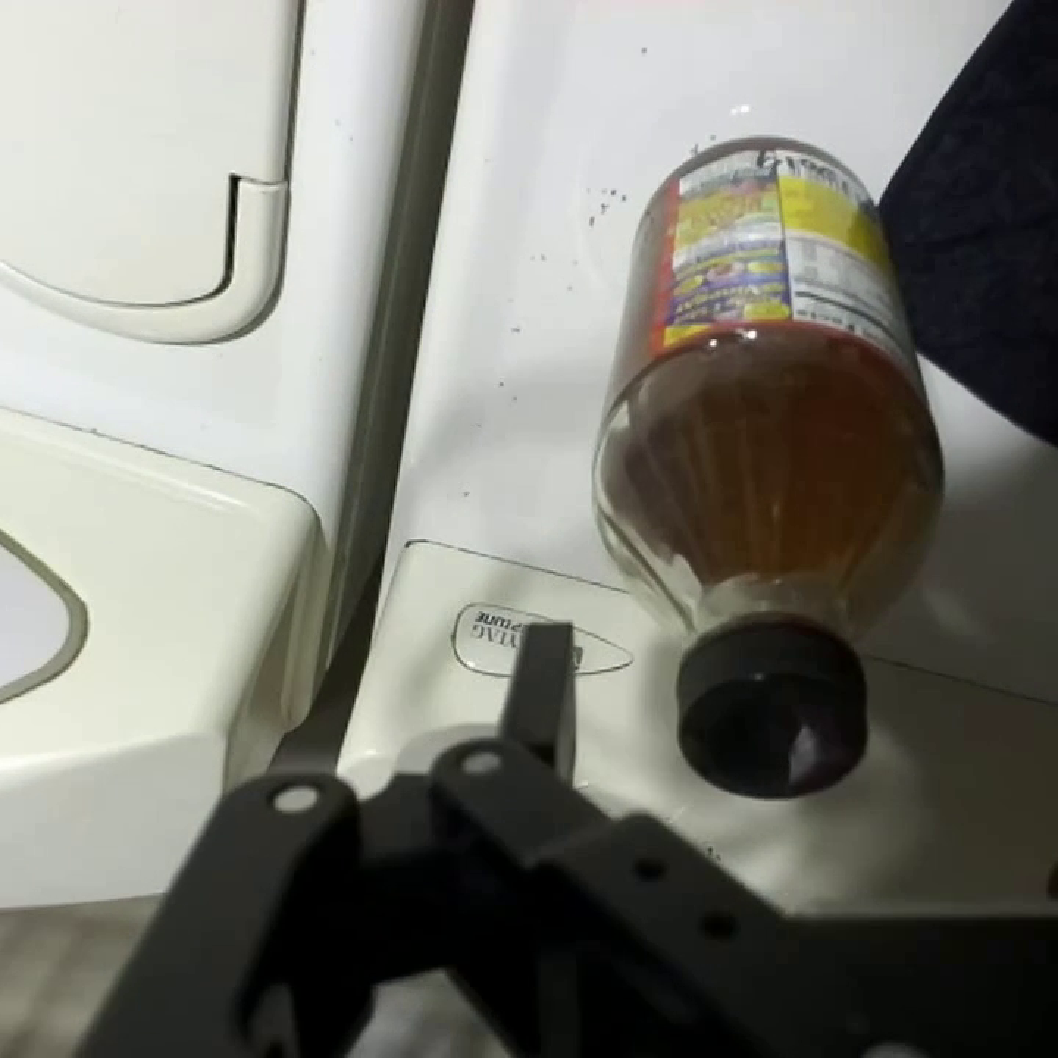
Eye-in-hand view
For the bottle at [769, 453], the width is 2.8 inches.
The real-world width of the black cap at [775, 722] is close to 1.2 inches.
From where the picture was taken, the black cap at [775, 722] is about 6.7 inches away.
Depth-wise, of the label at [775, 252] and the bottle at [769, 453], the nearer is the bottle.
